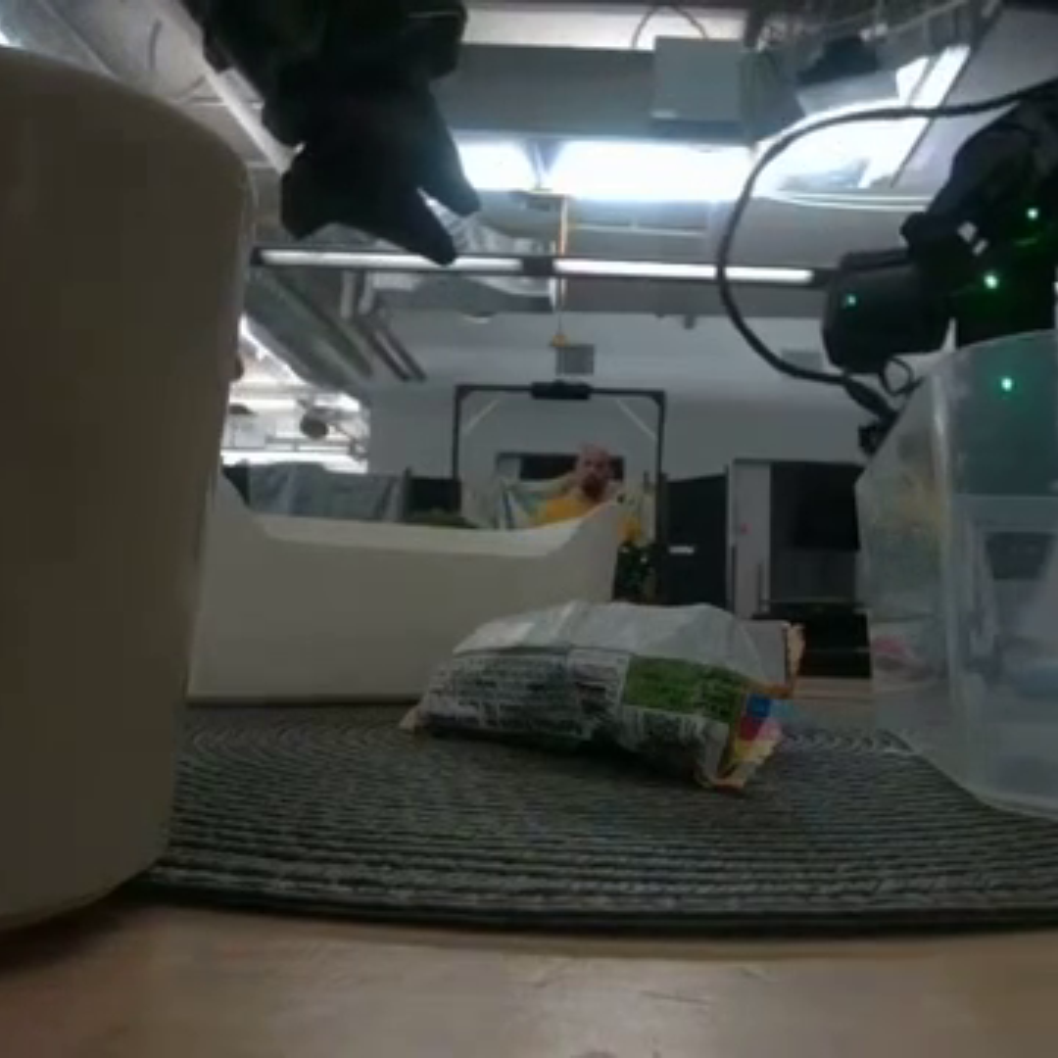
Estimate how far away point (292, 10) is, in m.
0.373
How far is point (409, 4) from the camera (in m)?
0.448
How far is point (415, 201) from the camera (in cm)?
47.4
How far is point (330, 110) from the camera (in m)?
0.407
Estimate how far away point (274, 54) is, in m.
0.416
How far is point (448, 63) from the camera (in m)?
0.497
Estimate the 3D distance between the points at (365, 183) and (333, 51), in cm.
6.4
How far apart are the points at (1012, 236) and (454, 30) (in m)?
0.337
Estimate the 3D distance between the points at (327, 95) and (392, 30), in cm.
3.9
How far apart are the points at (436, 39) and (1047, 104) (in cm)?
33.5
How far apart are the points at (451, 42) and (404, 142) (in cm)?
10.3
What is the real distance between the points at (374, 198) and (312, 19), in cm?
10.7
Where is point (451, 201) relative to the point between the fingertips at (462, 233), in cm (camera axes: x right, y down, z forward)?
0.0, -0.6, -2.6
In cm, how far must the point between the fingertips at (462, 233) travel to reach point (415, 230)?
3.1
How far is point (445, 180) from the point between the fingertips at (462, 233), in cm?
3.1
